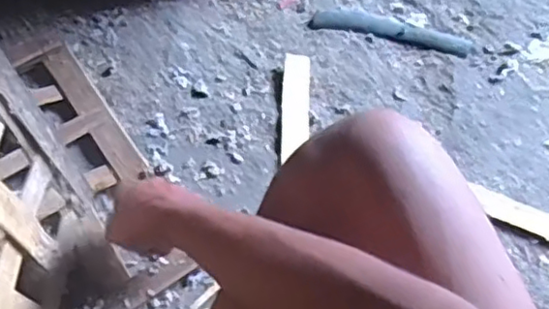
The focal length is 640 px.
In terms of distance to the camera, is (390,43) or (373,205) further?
(390,43)

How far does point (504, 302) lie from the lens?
40.8 cm

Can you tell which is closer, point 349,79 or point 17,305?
point 17,305

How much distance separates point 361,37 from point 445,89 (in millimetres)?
126

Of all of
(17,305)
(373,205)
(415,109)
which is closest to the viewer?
(373,205)

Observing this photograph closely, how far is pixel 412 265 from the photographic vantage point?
415 millimetres

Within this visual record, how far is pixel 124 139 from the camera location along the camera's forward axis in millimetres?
696

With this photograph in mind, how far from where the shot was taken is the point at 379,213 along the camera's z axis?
1.400 feet

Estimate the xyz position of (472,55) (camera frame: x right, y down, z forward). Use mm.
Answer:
(241, -120, 786)

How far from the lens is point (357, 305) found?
331 mm

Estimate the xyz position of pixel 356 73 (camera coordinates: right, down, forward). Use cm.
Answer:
(9.9, -9.8, 77.6)

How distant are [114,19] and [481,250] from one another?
554 mm

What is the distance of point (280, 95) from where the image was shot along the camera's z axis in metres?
0.748

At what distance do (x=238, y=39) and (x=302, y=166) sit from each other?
36.8 centimetres

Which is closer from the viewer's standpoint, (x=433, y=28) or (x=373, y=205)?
(x=373, y=205)

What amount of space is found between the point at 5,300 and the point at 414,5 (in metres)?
0.604

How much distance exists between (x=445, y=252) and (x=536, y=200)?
0.306 m

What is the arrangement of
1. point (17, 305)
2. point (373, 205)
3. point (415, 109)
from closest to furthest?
point (373, 205) < point (17, 305) < point (415, 109)

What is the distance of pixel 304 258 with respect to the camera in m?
0.368

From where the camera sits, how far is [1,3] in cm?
83.0

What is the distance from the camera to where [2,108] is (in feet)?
1.481

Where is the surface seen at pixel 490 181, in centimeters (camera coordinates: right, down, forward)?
(23.0, 2.9, 68.5)

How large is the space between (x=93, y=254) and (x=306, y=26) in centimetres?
38.4
